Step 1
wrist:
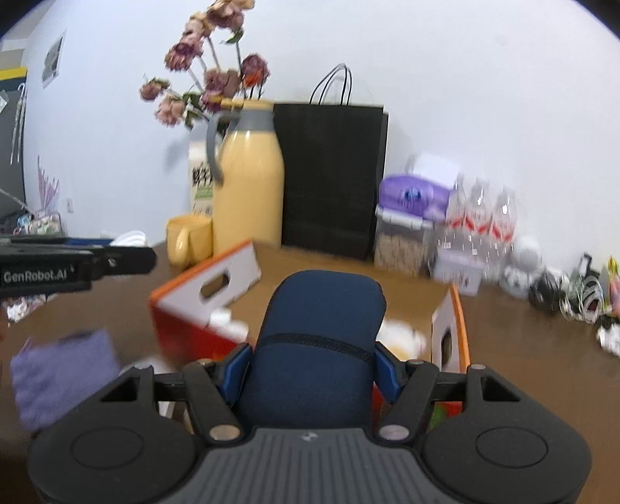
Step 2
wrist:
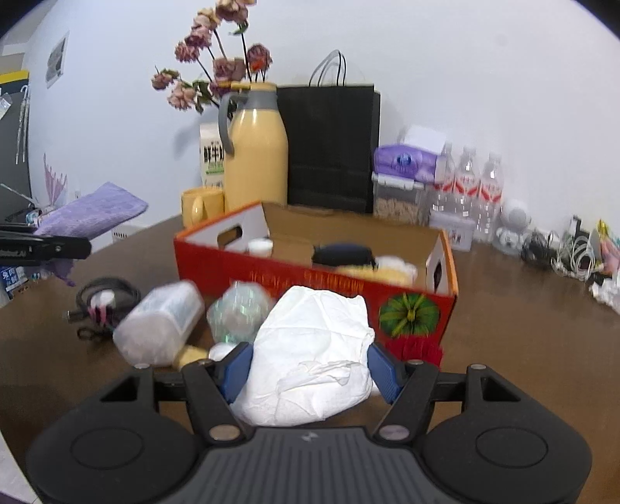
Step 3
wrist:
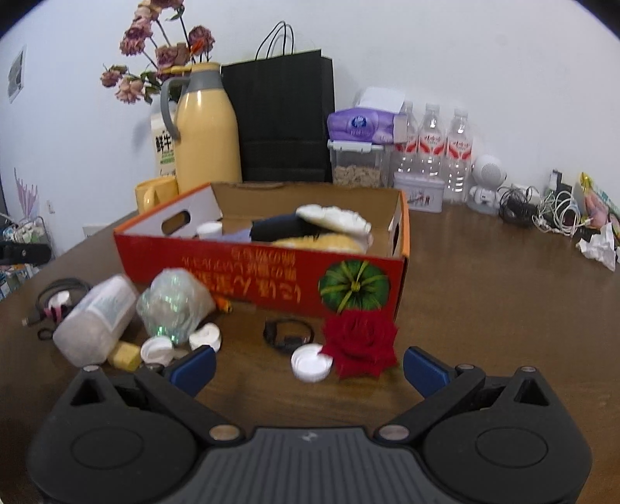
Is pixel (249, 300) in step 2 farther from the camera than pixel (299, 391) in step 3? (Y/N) Y
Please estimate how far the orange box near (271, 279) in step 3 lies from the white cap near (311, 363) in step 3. 3.3 inches
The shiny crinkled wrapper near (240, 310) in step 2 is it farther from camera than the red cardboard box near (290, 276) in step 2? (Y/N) N
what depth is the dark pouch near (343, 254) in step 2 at 12.5 inches
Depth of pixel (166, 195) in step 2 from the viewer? 38.1 inches
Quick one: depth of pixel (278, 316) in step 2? 5.9 inches
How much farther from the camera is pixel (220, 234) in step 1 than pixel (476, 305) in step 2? 6.6 inches
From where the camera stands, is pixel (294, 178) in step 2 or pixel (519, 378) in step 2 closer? pixel (519, 378) in step 2
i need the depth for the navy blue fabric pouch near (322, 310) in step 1 5.1 inches
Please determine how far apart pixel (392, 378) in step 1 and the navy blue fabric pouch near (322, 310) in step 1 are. 1.9 inches
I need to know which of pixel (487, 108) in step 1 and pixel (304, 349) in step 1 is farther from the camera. pixel (487, 108) in step 1
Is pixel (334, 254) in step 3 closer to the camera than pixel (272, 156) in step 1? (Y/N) Y
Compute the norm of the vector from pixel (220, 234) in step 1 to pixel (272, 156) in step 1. 6.8 inches
